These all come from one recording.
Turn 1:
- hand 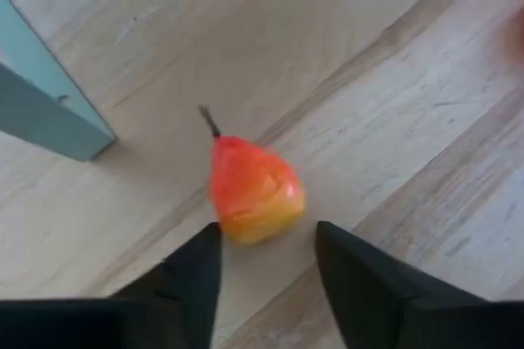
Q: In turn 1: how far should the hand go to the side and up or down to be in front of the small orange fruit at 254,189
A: left 0.5 cm, then up 1.8 cm
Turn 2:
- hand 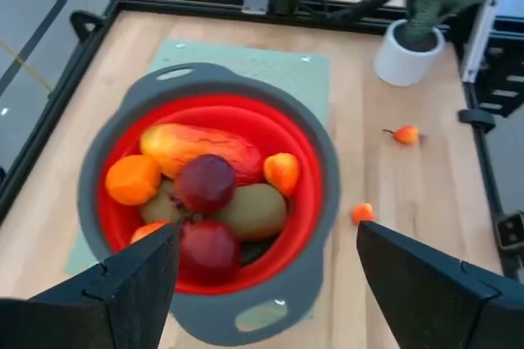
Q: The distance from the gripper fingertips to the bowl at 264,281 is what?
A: about 10.5 cm
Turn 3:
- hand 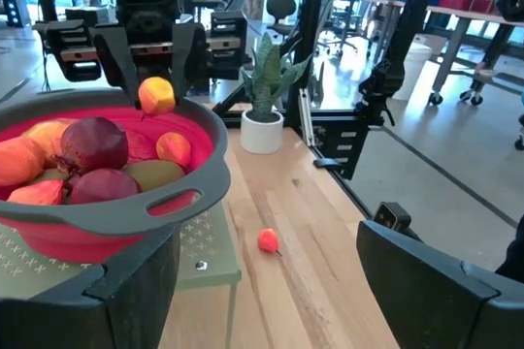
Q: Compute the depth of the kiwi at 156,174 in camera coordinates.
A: about 25.4 cm
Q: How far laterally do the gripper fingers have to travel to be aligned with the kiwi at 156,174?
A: left 7.7 cm
